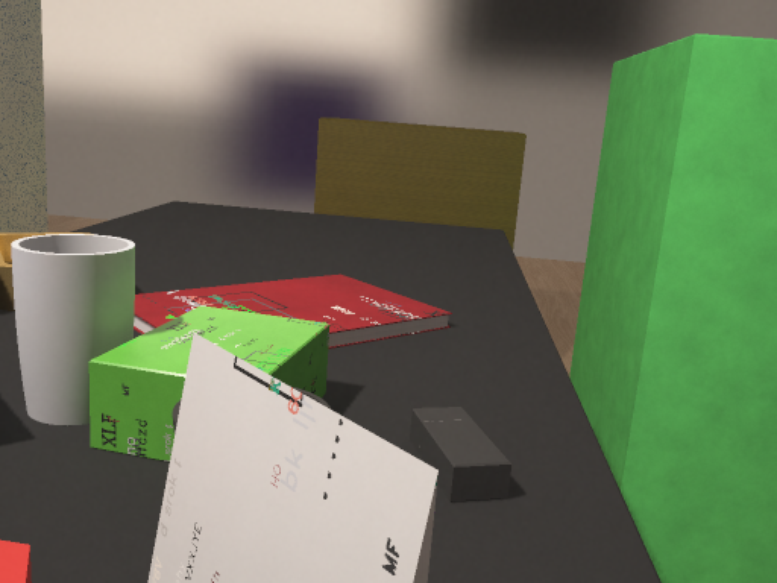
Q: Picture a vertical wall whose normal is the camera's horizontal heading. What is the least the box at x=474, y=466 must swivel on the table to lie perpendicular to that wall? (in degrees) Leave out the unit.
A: 16
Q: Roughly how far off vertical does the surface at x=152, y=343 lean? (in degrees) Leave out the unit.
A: 90
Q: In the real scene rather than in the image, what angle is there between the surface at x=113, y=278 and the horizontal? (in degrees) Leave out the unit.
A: 89
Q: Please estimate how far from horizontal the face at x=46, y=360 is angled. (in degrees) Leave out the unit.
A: 86
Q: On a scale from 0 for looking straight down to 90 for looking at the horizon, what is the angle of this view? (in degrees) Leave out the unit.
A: 77
